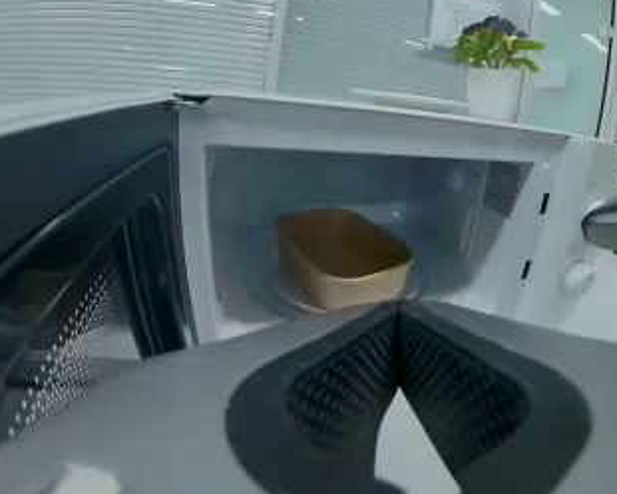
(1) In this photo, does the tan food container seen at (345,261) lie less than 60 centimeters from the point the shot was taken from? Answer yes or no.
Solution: yes
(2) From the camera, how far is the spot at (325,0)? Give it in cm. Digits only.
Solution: 73
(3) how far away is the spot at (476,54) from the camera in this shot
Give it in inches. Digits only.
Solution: 12
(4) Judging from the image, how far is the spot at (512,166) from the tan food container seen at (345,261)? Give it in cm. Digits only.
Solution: 24
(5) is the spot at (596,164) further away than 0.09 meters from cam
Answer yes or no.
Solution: yes
